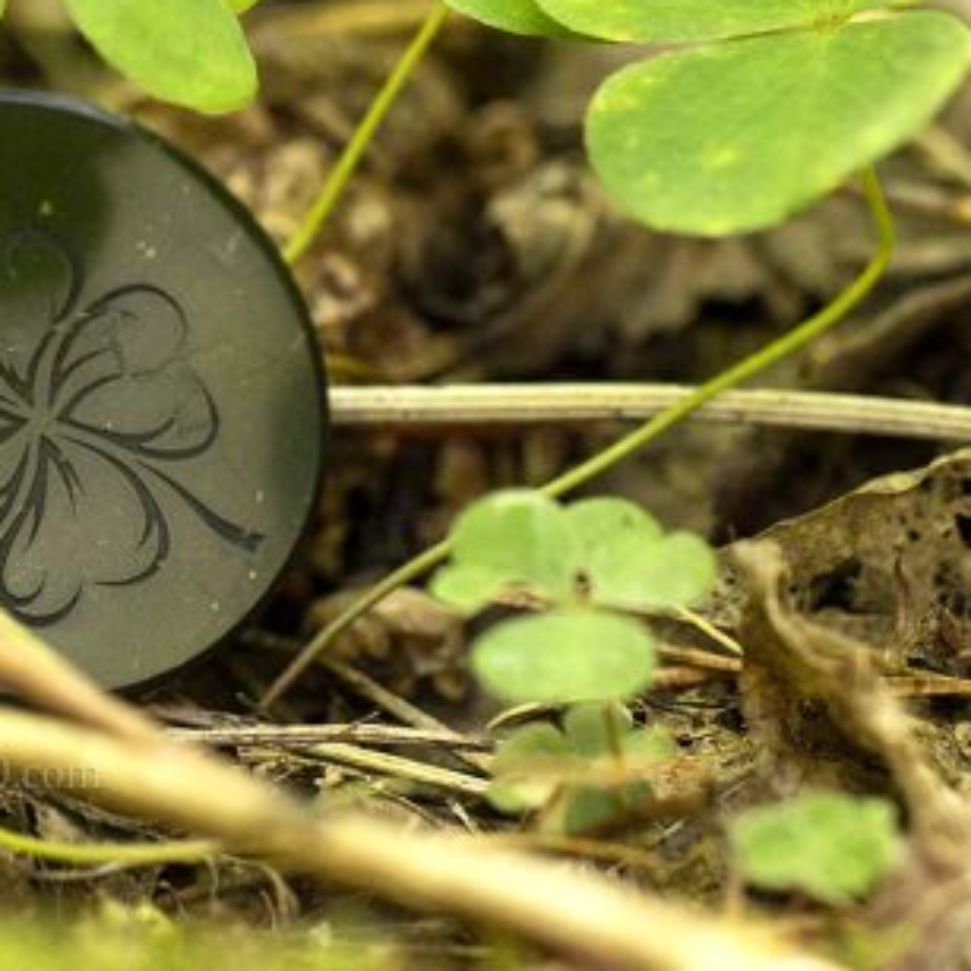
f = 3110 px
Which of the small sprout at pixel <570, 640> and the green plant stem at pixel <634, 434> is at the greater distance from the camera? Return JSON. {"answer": "green plant stem"}
